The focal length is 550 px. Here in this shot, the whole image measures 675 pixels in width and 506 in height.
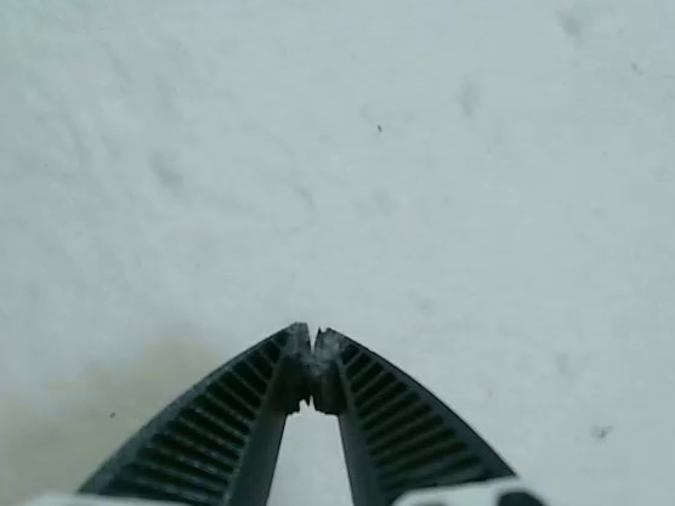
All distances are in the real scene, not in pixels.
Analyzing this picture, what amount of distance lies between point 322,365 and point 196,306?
0.098 m

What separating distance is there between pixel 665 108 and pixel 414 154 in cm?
13.4

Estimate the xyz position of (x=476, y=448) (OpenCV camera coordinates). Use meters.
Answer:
(0.023, 0.032, 0.091)

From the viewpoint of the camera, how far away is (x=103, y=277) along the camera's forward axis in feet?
0.667

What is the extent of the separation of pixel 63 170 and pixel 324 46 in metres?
0.120

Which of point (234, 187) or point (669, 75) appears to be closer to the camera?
point (234, 187)

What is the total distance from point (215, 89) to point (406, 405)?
17.1 cm

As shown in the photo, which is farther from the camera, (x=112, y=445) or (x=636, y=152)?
(x=636, y=152)

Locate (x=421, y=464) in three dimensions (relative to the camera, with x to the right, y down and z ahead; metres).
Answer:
(0.014, 0.034, 0.089)

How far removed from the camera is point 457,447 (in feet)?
0.303

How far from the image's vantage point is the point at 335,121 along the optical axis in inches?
9.31

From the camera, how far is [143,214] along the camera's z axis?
211 mm

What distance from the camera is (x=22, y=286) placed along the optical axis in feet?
0.647

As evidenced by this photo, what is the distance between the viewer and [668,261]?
0.833 feet

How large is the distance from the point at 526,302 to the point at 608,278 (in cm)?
4.2

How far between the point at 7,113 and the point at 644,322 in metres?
0.276

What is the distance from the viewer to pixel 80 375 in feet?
0.637

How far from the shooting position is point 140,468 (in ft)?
0.285

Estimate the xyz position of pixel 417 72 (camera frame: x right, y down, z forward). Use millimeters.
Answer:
(36, -82, 250)

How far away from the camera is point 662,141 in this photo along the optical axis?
26.8cm
